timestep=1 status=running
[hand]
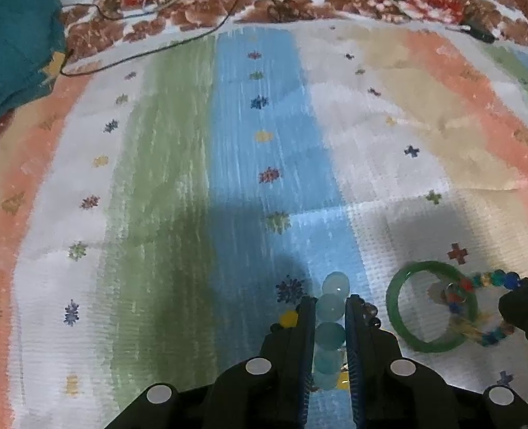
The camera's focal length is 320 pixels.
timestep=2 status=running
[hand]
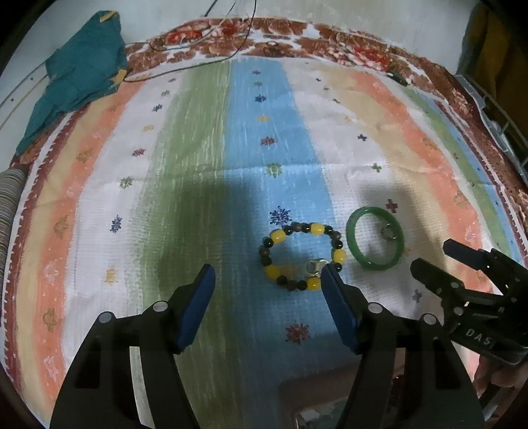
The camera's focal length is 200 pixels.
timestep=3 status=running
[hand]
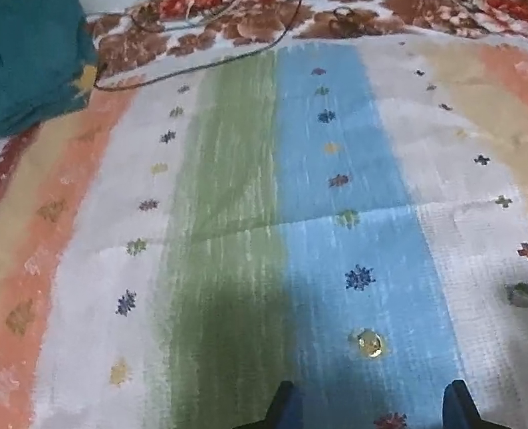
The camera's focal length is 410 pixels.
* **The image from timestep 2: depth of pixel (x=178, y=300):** 8 cm
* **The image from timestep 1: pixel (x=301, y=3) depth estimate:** 54 cm
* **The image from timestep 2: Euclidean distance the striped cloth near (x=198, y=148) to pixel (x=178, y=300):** 22 cm
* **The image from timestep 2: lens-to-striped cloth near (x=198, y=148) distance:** 25 cm
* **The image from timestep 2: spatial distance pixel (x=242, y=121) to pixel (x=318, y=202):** 17 cm
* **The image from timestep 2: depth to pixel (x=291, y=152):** 25 cm
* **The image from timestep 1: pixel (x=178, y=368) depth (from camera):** 20 cm
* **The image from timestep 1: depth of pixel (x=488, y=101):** 36 cm
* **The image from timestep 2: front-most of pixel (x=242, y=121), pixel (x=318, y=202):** pixel (x=318, y=202)
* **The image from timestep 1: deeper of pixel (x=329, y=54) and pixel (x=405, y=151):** pixel (x=329, y=54)
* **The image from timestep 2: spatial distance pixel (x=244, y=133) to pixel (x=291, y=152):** 7 cm
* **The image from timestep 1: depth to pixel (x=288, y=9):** 54 cm
